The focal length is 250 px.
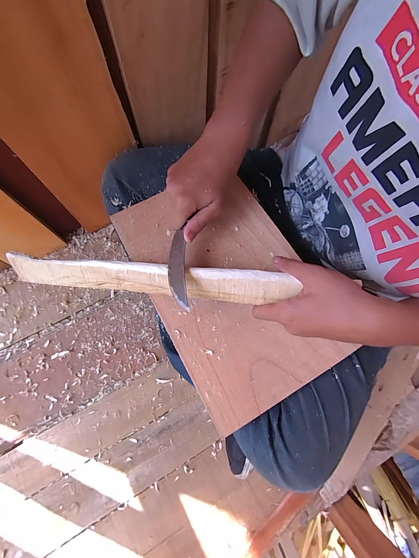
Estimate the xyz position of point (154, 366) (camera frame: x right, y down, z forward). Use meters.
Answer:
(-0.113, 0.179, 0.516)

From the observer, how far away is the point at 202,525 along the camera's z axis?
0.446 m

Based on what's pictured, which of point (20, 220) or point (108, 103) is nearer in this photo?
point (108, 103)

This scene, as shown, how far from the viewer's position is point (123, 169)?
0.394 metres

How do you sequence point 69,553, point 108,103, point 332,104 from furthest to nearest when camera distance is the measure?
point 69,553, point 108,103, point 332,104

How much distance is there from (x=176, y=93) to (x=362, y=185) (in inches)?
12.71

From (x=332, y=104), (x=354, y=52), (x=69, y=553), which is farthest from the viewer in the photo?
(x=69, y=553)

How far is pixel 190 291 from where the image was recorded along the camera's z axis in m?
0.318

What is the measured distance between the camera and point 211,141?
29.6 cm

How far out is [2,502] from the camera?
0.442 metres

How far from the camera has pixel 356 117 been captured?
239 mm

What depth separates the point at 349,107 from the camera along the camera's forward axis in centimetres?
24.2

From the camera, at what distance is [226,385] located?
301 millimetres

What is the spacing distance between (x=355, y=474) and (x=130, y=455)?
0.410 metres

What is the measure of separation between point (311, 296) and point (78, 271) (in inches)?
11.45

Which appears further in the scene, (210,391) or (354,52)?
(210,391)

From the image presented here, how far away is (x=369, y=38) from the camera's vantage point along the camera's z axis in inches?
7.87

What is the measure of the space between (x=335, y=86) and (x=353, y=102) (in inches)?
1.16

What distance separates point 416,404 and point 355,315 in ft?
1.395

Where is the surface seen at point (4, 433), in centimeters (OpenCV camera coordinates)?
(-38.5, 29.0, 47.5)

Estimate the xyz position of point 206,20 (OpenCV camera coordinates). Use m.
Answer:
(-0.004, -0.353, 0.343)

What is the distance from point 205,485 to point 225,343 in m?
0.338
